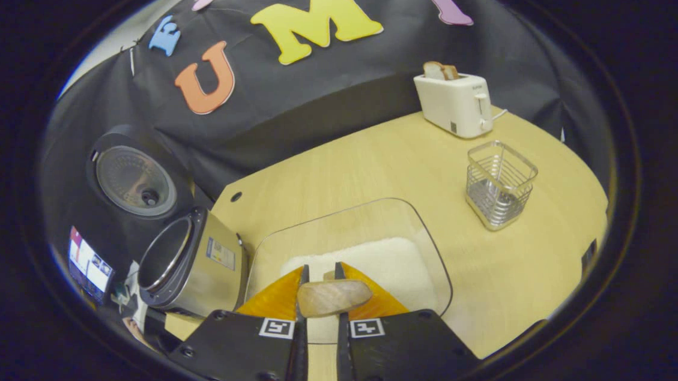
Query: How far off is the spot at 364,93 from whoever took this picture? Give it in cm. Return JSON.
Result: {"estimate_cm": 56.7}
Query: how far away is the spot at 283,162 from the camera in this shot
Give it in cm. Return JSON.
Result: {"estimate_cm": 74.2}
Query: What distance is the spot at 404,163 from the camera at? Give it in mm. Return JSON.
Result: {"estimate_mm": 458}
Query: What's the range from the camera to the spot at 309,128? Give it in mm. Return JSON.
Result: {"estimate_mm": 674}
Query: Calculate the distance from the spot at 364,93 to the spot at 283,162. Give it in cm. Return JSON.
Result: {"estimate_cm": 41.6}
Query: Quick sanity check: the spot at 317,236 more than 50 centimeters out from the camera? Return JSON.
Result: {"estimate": false}
